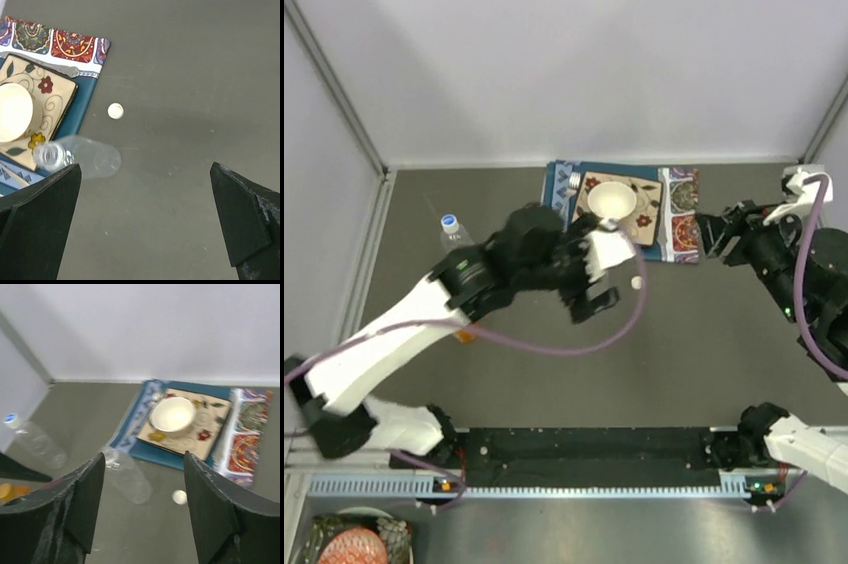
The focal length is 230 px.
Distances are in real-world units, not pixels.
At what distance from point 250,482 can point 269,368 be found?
350 mm

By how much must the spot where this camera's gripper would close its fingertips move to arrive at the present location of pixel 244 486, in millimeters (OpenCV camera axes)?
(228, 115, 341)

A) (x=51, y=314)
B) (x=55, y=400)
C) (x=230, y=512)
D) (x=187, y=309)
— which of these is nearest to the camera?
(x=230, y=512)

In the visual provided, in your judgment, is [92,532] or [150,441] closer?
[92,532]

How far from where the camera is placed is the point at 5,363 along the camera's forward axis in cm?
86.9

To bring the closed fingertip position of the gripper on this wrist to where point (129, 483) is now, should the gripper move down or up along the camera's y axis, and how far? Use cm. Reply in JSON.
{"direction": "down", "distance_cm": 10.3}

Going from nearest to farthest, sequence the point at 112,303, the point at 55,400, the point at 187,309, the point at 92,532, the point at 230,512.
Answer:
the point at 230,512 → the point at 92,532 → the point at 187,309 → the point at 112,303 → the point at 55,400

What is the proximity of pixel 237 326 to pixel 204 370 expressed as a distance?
0.172m

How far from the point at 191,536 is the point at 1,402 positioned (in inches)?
31.72

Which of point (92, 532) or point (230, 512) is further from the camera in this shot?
point (92, 532)

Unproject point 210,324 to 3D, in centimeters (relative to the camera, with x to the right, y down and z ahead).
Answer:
(18.8, -26.5, 60.1)

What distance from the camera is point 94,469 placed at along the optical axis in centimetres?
11.9

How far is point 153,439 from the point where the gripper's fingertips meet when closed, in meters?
0.490

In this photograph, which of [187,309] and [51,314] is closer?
[187,309]

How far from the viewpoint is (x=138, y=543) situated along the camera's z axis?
19.58 inches

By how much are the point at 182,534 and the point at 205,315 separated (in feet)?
1.754

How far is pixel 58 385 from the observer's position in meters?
0.983

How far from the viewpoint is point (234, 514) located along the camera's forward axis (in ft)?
0.212

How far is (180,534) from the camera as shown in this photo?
483 millimetres

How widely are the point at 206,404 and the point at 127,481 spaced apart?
339mm

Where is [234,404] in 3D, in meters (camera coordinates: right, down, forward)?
(0.270, -0.054, 0.639)

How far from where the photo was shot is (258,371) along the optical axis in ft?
2.168

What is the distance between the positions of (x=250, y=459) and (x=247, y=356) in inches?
11.93

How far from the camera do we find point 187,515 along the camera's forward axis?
500mm

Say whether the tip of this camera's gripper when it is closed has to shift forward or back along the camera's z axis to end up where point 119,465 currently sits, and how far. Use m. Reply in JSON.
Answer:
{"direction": "forward", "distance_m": 0.284}

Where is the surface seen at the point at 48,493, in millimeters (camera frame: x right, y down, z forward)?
(-33, 25, 83)

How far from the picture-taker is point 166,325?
649mm
